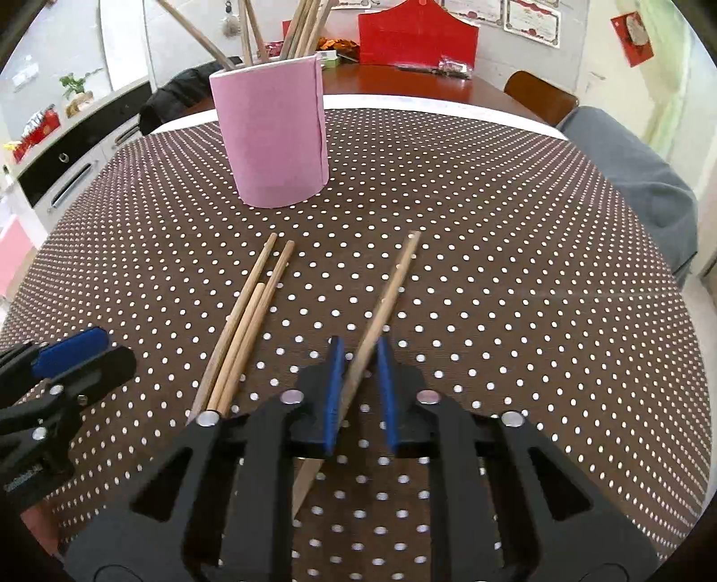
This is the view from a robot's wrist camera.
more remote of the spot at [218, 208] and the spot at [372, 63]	the spot at [372, 63]
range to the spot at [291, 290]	15.2 cm
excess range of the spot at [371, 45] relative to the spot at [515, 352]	58.7 cm
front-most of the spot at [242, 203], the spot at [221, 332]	the spot at [221, 332]
